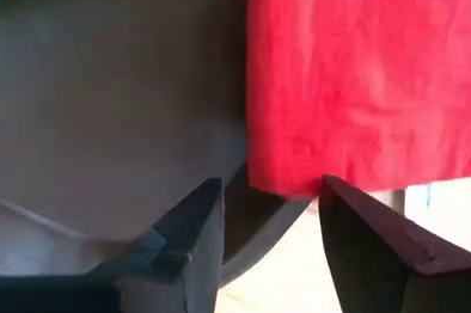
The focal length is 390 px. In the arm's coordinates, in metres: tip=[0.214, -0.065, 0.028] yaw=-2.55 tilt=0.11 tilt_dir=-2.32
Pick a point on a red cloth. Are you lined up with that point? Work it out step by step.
Red cloth: pixel (429, 17)
Spot straight below the gripper: (261, 169)
Error right in the image: about 0.057 m
Error up in the image: about 0.046 m
Image right, in the arm's axes = (cos(yaw), sin(yaw)) = (cos(-2.55), sin(-2.55)) = (-0.830, -0.558)
Image up, in the arm's axes = (-sin(yaw), cos(yaw)) = (0.558, -0.830)
Move = error right * image right + error up * image up = 0.057 * (-0.830, -0.558) + 0.046 * (0.558, -0.830) = (-0.022, -0.070) m
New position = tip + move = (0.214, -0.065) + (-0.022, -0.070) = (0.192, -0.135) m
Length of the move = sqrt((-0.022)^2 + (-0.070)^2) = 0.073 m
Lined up (within 0.02 m)? 0.073 >= 0.02, so no
